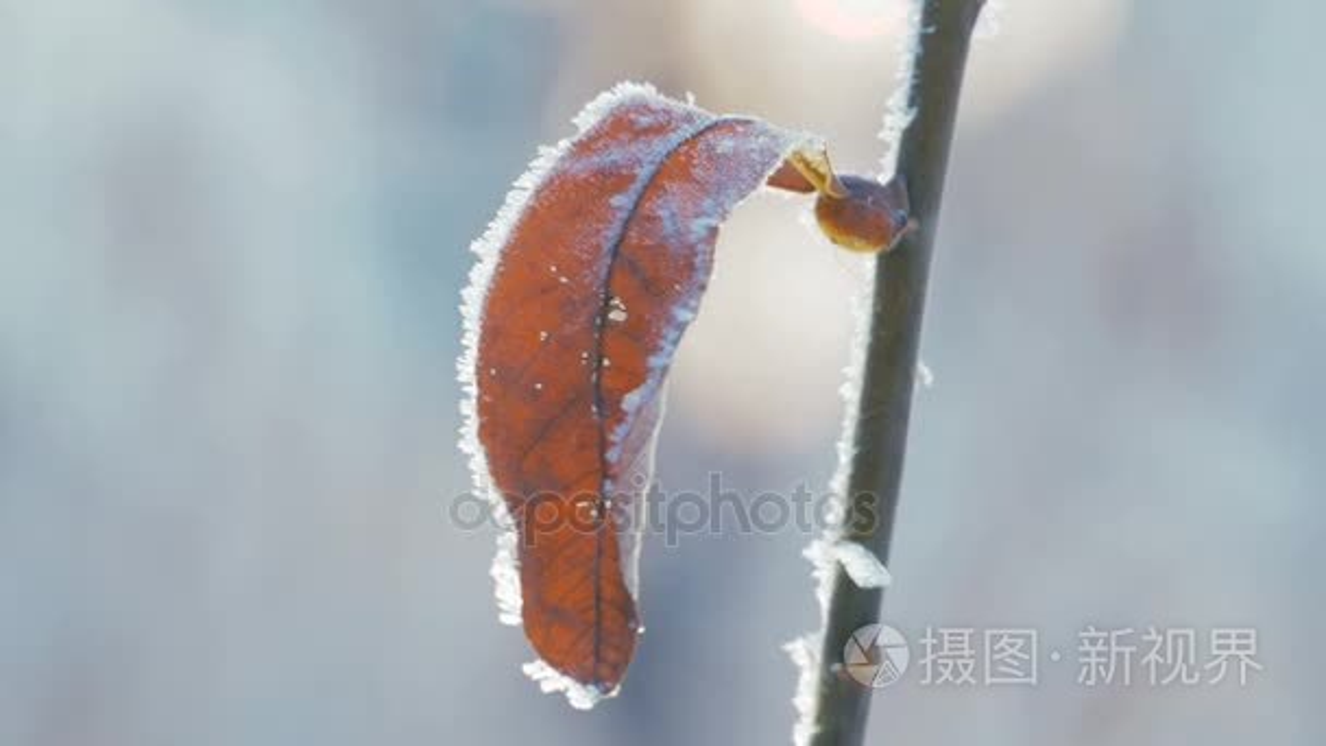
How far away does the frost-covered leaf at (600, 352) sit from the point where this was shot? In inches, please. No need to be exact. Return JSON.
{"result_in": 7}
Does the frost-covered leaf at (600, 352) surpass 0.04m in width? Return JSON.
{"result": false}
